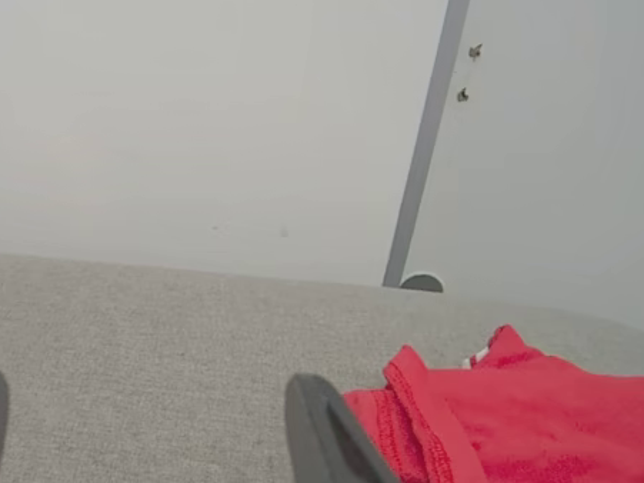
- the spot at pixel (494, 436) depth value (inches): 11.7
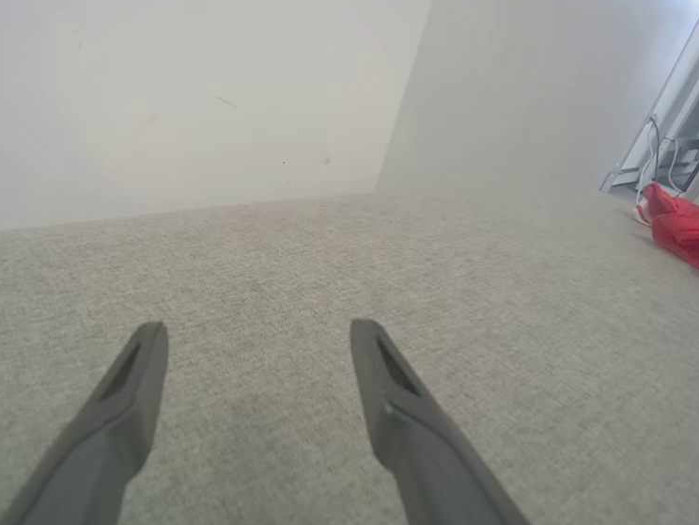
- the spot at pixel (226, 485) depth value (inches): 4.1
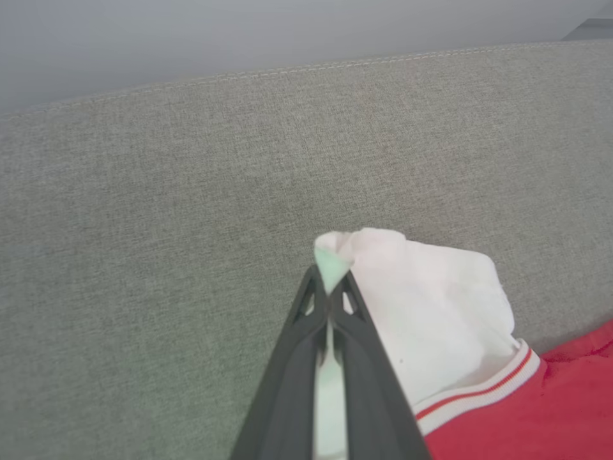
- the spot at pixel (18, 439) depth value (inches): 6.0
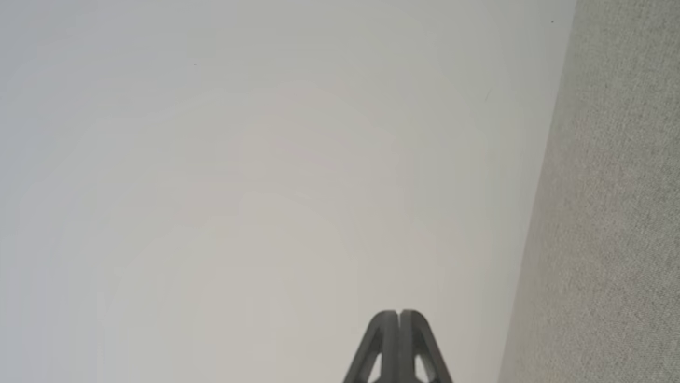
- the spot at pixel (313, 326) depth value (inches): 24.5
